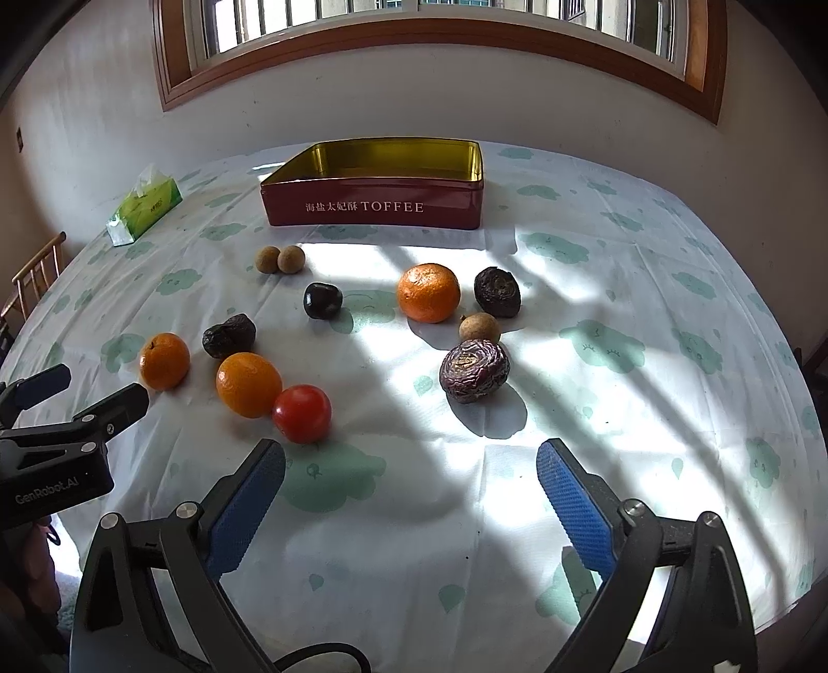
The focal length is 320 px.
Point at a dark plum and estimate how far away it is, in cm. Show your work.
Position in the image: (322, 300)
Edge pixels: (303, 299), (342, 303)
Size in pixels = √((342 − 303)² + (303 − 299)²) = 39 px
True size ≈ 2.7 cm
Depth = focal length × true size / size in pixels = 320 × 2.7 / 39 = 22.2 cm
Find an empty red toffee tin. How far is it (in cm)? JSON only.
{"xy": [373, 206], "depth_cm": 28.5}
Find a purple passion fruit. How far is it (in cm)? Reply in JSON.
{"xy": [475, 369], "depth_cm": 15.9}
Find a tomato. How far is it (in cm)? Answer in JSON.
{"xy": [301, 412], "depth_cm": 14.7}
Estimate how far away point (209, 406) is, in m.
0.172
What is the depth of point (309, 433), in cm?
14.7
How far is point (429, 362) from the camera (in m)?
0.192
